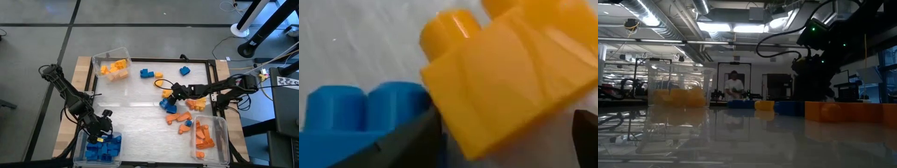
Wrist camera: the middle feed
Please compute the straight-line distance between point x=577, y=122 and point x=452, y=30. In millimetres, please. 59 mm
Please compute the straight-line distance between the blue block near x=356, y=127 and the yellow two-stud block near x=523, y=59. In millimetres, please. 72 mm
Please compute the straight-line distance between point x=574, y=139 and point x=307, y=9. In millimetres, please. 172 mm
